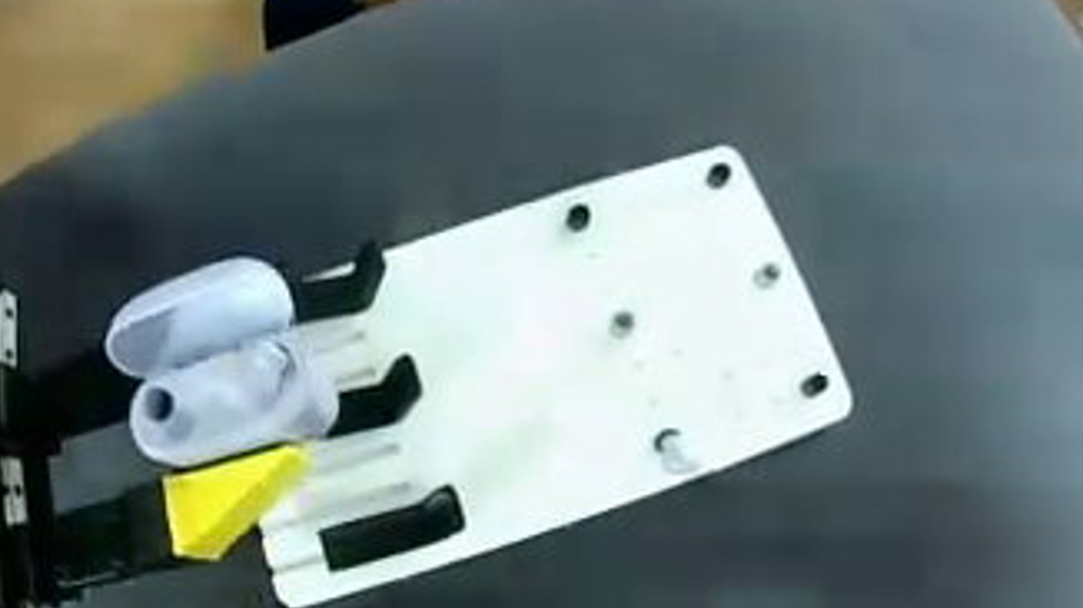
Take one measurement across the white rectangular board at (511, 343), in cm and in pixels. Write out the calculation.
Actual span ≈ 15.8 cm
Opposite edges: (470, 223), (574, 521)
Apparent span = √((574 − 470)² + (521 − 223)²) = 316 px
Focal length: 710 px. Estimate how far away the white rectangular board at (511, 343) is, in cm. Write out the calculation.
Distance = focal length × actual span / apparent span = 710 × 15.8 / 316 = 35.5 cm
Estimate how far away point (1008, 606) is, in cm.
30.3
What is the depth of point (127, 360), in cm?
15.5
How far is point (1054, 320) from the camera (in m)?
0.333
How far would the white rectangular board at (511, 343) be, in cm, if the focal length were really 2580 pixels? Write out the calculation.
Distance = focal length × actual span / apparent span = 2580 × 15.8 / 316 = 129.0 cm
